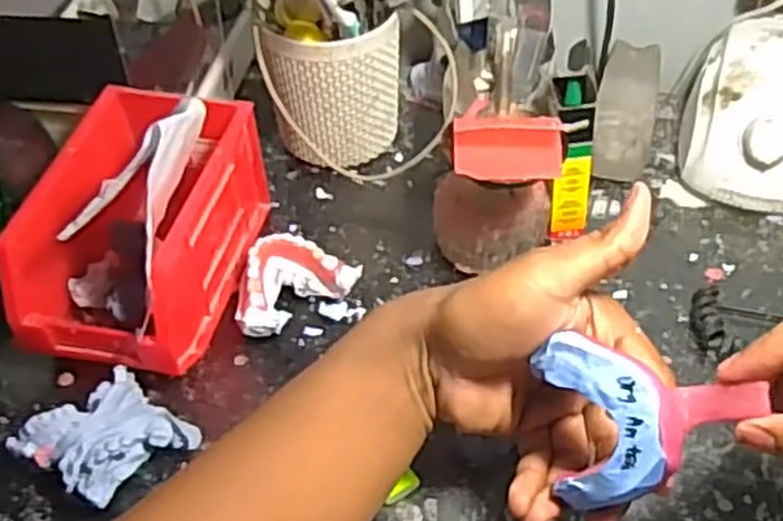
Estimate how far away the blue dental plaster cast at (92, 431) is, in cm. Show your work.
Edge pixels: (7, 447), (202, 437)
Real size ≈ 10.9 cm
Size in pixels = √((202 − 7)² + (447 − 437)²) = 195 px
Focal length ≈ 840 px
Distance = focal length × real size / size in pixels = 840 × 10.9 / 195 = 47.0 cm
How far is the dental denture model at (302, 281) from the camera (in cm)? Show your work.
Edge pixels: (239, 285), (357, 284)
Real size ≈ 7.5 cm
Size in pixels = √((357 − 239)² + (285 − 284)²) = 118 px
Distance = focal length × real size / size in pixels = 840 × 7.5 / 118 = 53.4 cm
